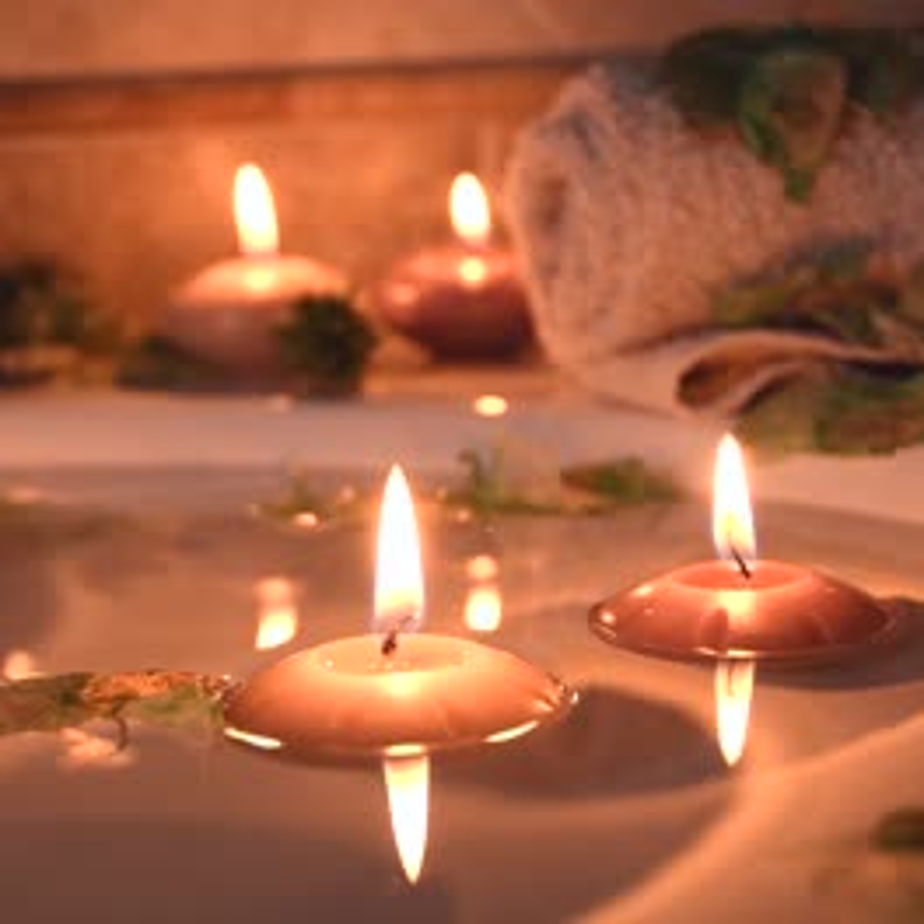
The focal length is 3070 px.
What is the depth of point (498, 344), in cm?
64.8
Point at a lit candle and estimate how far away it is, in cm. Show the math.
Position in the image: (393, 687)
Opposite edges: (225, 733), (554, 677)
Span in pixels = sqrt((554 - 225)^2 + (733 - 677)^2) = 334 px
Physical span ≈ 4.4 cm
Distance from the camera = focal length * physical span / span in pixels = 3070 * 4.4 / 334 = 40.4 cm
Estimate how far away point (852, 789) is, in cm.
38.2
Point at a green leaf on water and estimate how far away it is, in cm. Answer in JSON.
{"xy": [82, 701], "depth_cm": 42.5}
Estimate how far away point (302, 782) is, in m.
0.39
